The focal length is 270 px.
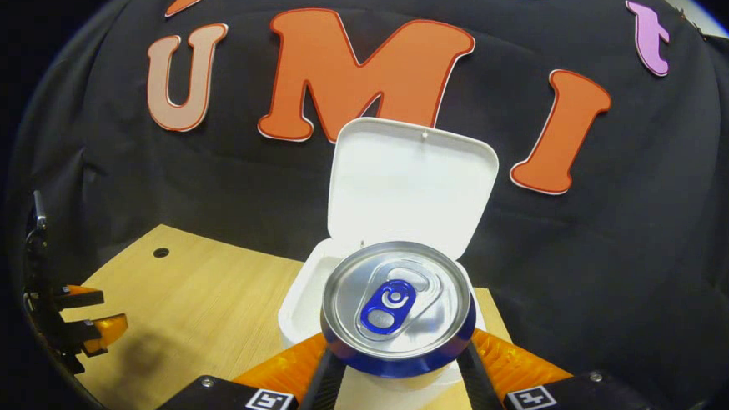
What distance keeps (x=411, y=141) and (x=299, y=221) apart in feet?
1.239

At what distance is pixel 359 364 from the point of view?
76mm

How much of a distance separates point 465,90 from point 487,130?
0.089 meters

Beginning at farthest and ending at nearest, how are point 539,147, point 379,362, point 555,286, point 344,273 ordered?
point 555,286 > point 539,147 > point 344,273 > point 379,362

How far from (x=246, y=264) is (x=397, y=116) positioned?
1.551ft

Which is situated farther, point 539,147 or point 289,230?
point 289,230

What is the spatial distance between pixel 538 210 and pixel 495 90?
29.9 cm

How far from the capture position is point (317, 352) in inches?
4.10

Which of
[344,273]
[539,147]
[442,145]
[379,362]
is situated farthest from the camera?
[539,147]

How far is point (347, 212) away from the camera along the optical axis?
1.083 feet

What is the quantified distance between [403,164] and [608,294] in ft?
2.745

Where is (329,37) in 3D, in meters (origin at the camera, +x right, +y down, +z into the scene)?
(-0.067, -0.313, 0.355)

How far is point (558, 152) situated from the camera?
1.328 feet

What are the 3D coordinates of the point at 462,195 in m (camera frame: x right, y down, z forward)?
(0.113, -0.013, 0.294)

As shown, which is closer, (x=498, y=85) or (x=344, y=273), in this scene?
(x=344, y=273)

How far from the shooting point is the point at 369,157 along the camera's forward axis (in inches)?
11.52

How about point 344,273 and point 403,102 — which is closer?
point 344,273

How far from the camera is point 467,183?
11.27 inches

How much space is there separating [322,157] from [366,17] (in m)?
0.297

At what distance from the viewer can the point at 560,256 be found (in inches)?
20.86

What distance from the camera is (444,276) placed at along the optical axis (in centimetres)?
8.8

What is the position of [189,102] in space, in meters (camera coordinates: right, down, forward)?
(-0.388, -0.255, 0.447)

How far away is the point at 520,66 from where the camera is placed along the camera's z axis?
13.25 inches
